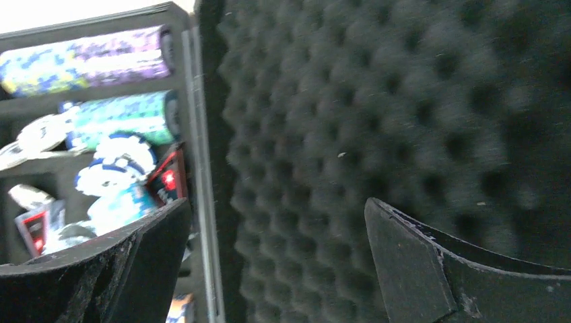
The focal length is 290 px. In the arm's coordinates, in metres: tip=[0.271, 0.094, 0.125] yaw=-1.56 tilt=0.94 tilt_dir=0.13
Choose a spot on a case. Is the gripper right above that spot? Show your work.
Case: at (48, 173)
Going straight down, the gripper lands at: (289, 199)
Error right in the picture ≈ -0.199 m
Error up in the picture ≈ 0.018 m
Picture right, in the arm's axes = (cos(yaw), sin(yaw)) = (cos(-1.56), sin(-1.56)) = (0.011, -1.000)
Picture up, in the arm's axes = (-sin(yaw), cos(yaw)) = (1.000, 0.011)
Move = error right * picture right + error up * picture up = -0.199 * (0.011, -1.000) + 0.018 * (1.000, 0.011) = (0.016, 0.199) m
Goal = tip + move = (0.271, 0.094) + (0.016, 0.199) = (0.287, 0.293) m
Length of the move = sqrt(0.016^2 + 0.199^2) = 0.200 m
Lined up (within 0.02 m)? 0.200 >= 0.02, so no
